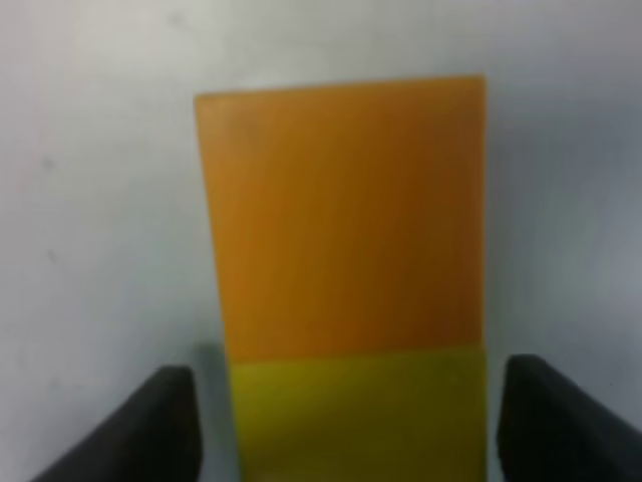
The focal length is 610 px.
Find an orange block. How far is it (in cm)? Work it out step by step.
Pixel: (346, 188)
Edge pixels: (214, 229), (482, 210)
Span in pixels = sqrt((482 - 214)^2 + (229 - 210)^2) = 269 px
Physical span ≈ 4.5 cm
Depth = focal length * physical span / span in pixels = 610 * 4.5 / 269 = 10.2 cm
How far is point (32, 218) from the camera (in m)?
0.123
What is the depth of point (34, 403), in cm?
13.2
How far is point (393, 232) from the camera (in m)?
0.101
